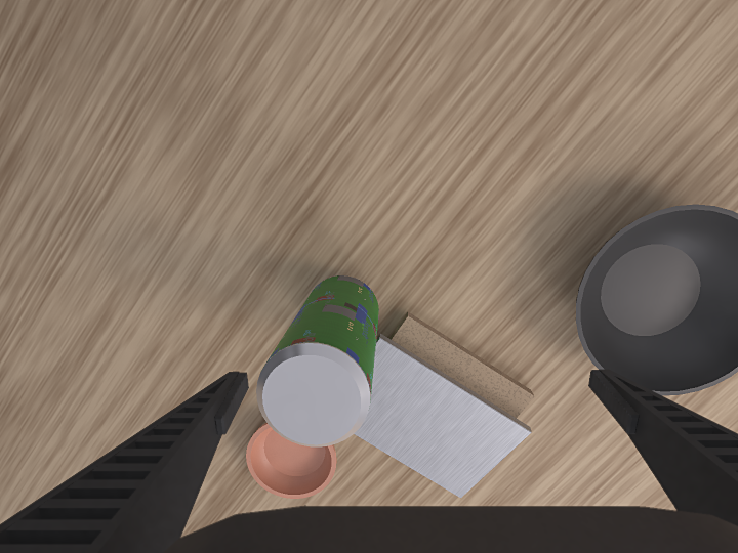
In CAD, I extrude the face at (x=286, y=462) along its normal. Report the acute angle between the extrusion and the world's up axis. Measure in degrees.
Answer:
Approx. 0°
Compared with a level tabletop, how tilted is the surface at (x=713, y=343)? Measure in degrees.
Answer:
Approx. 51°
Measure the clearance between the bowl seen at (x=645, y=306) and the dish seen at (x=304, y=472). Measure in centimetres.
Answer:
Approx. 19.3 centimeters
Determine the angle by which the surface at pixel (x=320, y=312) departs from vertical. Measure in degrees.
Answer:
Approx. 0°
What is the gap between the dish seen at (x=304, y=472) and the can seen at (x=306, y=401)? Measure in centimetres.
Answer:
Approx. 6.4 centimeters
